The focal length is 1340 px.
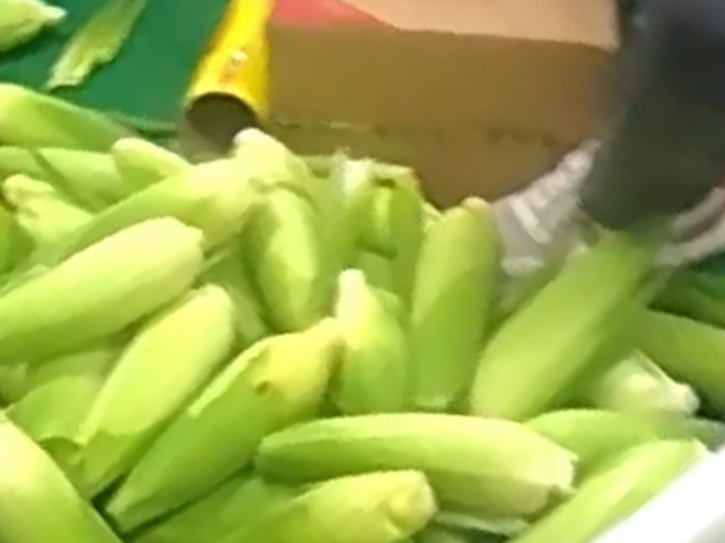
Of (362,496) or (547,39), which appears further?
(547,39)

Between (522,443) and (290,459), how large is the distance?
0.552ft

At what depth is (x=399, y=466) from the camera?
36.99 inches

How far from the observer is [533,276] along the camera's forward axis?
3.859ft

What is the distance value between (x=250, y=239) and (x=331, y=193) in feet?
0.461

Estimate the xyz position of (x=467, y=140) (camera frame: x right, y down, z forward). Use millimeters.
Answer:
(96, -121, 1238)

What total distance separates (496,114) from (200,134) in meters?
0.296

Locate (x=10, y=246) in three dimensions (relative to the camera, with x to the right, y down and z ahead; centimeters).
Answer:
(-30.0, -2.1, 112.8)

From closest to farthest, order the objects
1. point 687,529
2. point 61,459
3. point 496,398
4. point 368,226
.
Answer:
1. point 687,529
2. point 61,459
3. point 496,398
4. point 368,226

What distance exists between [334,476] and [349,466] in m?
0.012

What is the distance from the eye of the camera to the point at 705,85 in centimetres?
82.0

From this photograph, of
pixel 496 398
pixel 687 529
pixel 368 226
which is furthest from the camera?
pixel 368 226

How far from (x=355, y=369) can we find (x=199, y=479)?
0.175 meters

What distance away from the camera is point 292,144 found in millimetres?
1262

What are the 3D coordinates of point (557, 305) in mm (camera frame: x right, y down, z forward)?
(151, 26, 1044)

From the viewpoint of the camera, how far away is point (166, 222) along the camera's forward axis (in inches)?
40.48

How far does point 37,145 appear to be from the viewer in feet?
4.505

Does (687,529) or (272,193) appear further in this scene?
(272,193)

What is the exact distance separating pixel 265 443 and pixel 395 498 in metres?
0.120

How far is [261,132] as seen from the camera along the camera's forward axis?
1.212 m

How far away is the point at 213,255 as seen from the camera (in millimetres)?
1099

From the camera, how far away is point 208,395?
0.993m

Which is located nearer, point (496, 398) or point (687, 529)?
point (687, 529)
